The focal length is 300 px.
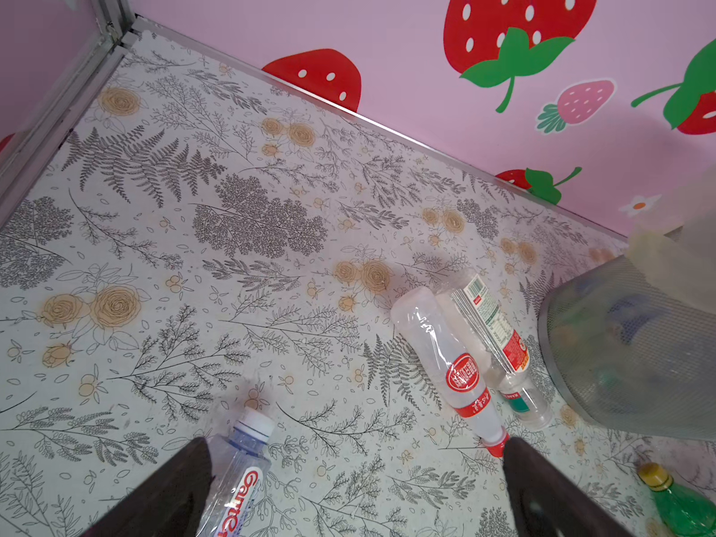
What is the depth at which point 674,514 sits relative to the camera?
0.390 metres

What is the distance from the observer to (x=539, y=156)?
53.5 centimetres

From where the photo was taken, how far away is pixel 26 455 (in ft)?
0.767

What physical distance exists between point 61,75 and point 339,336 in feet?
1.494

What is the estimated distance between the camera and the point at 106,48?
1.354 feet

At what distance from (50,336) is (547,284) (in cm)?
63.8

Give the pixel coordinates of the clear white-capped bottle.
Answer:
(236,479)

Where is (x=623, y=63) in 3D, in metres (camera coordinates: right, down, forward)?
(0.349, -0.251, 0.404)

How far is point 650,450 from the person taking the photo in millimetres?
447

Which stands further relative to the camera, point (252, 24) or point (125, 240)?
point (252, 24)

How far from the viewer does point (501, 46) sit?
411 mm

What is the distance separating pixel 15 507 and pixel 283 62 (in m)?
0.544

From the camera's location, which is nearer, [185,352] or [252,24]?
[185,352]

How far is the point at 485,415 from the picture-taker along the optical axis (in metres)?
0.333

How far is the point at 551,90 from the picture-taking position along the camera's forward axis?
1.458ft

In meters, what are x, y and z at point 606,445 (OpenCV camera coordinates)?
(0.362, 0.240, 0.423)

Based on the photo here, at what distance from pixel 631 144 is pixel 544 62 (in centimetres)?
21.5
